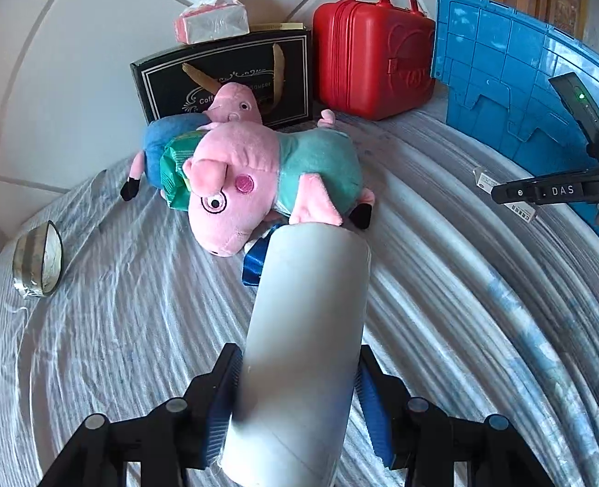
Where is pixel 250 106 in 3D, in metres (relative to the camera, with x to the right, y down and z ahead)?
(-0.068, -0.199, 0.373)

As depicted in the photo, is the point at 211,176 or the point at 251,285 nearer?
the point at 211,176

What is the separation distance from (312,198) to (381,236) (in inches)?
3.87

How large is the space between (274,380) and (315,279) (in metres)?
0.04

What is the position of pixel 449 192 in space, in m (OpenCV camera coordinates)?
(0.207, -0.075, 0.354)

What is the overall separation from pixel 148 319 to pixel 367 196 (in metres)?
0.26

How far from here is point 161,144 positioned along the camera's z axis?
1.015 feet

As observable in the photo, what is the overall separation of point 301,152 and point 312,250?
0.596ft

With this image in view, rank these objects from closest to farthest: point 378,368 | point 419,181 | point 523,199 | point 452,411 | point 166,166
1. point 378,368
2. point 452,411
3. point 523,199
4. point 166,166
5. point 419,181

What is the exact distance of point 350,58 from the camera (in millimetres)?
394

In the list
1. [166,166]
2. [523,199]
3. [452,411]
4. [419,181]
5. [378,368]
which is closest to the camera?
[378,368]

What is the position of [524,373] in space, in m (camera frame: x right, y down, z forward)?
(0.214, 0.112, 0.184)

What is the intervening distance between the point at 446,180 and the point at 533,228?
6.18 inches

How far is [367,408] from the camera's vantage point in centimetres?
8.6

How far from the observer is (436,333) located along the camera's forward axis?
0.731 ft

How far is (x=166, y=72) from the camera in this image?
311 millimetres

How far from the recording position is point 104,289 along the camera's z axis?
0.26 m

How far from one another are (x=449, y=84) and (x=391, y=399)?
0.56 meters

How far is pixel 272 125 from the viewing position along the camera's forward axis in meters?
0.47

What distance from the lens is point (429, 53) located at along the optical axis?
446 mm

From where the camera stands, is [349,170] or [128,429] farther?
[349,170]

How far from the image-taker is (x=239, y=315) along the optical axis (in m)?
0.24
